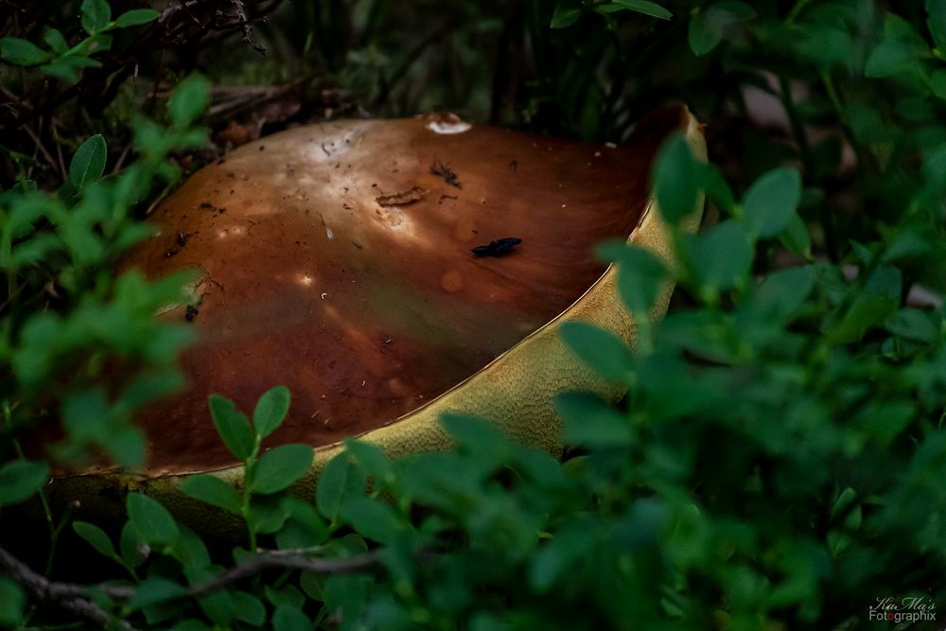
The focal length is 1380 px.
From the lens, the twig at pixel <286, 564> is about 379 millimeters away.
The estimated depth of the green leaf at pixel <675, 180> from the camera is 340 millimeters.
From the viewpoint of this photo, the spot at pixel <196, 376> is 463 millimeters away.
The z-distance from the camera to the spot at pixel <539, 432> is 450 millimeters.
The depth of the spot at pixel <181, 407> is 459 millimeters.
